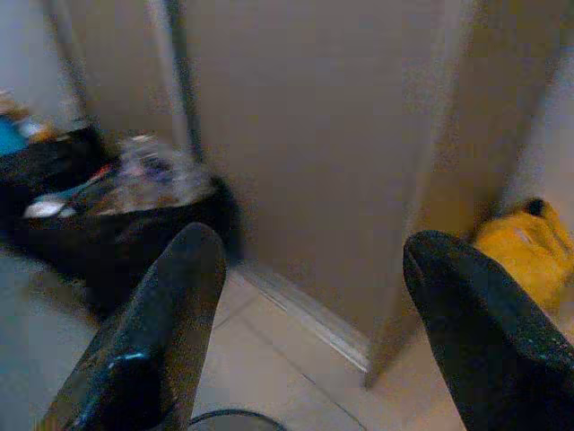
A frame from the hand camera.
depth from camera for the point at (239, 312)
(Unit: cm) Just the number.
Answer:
95.1
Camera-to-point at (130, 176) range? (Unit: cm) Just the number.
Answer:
90.2
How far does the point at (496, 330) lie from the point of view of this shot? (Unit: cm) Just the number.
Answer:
6.4
